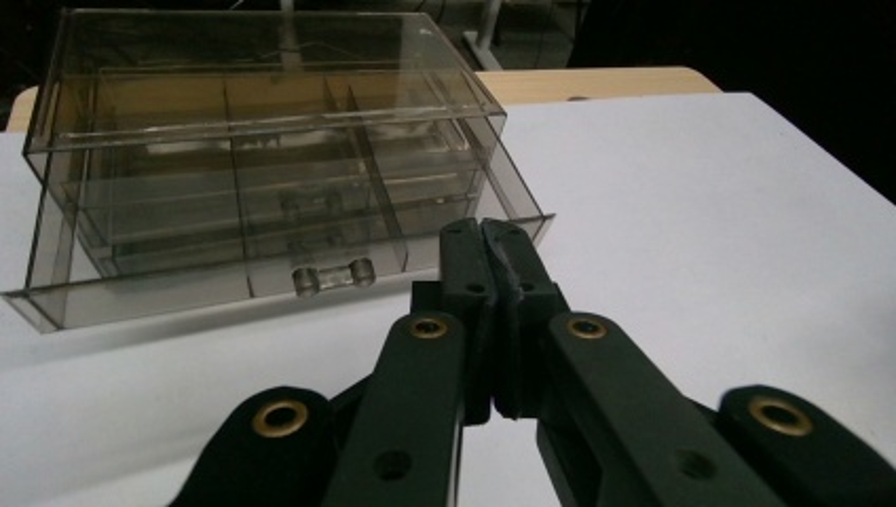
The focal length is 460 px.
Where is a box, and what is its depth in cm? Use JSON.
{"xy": [263, 146], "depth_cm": 23.4}
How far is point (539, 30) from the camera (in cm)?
203.5
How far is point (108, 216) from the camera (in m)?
0.230
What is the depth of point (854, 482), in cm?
5.0
